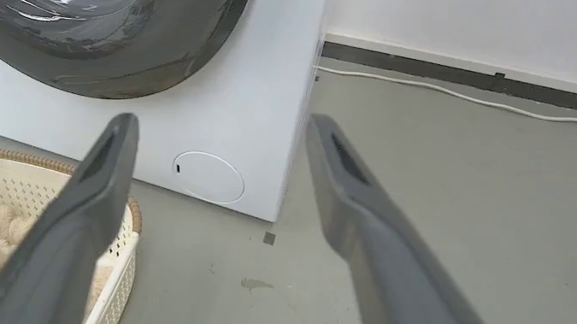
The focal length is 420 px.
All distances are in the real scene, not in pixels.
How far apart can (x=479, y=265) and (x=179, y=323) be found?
0.457 meters

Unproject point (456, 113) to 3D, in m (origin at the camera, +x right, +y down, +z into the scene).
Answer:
(0.354, -0.109, 0.966)

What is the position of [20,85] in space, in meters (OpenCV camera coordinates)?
(-0.403, -0.111, 0.570)

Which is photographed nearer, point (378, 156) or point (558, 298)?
point (558, 298)

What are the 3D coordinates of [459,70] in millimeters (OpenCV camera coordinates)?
(380, -209, 1000)

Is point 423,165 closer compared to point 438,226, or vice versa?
point 438,226

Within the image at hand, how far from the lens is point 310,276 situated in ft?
2.144

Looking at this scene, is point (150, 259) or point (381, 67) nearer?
point (150, 259)

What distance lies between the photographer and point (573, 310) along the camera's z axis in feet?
2.253

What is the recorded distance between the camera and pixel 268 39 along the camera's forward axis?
1.423 feet

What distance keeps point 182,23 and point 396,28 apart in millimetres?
687

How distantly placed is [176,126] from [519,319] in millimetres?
541

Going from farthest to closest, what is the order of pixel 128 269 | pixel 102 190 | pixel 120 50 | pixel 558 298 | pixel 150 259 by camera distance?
pixel 558 298 > pixel 150 259 > pixel 128 269 > pixel 120 50 > pixel 102 190

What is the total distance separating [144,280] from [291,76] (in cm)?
36.2

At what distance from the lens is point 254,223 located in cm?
69.5

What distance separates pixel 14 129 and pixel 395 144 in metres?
0.705

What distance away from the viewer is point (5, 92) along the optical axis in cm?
59.0

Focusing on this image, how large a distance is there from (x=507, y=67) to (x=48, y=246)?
1071mm

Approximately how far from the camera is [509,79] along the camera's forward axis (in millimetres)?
993

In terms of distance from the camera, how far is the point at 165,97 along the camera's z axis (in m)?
0.525

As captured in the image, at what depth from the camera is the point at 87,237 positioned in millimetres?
74

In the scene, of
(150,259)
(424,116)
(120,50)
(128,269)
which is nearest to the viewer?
(120,50)

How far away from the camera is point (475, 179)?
83.7 centimetres
